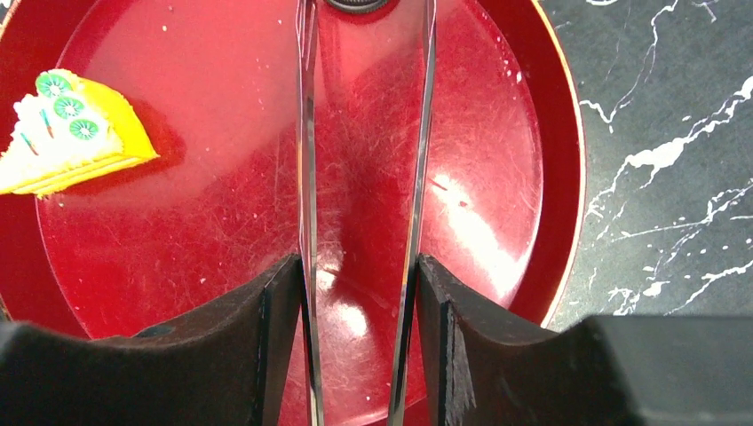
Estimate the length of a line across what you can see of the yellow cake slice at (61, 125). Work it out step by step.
Actual size ≈ 5.5 cm
Edges: (44, 72), (81, 181)
Size in the image = √((81 − 44)² + (181 − 72)²) = 115 px
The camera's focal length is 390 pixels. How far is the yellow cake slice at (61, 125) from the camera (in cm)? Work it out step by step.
Depth = focal length × actual size ÷ size in the image = 390 × 5.5 ÷ 115 = 18.7 cm
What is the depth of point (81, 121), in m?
0.17
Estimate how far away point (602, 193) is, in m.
0.20
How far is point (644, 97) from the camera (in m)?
0.19
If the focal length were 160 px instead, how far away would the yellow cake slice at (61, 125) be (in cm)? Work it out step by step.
Depth = focal length × actual size ÷ size in the image = 160 × 5.5 ÷ 115 = 7.7 cm
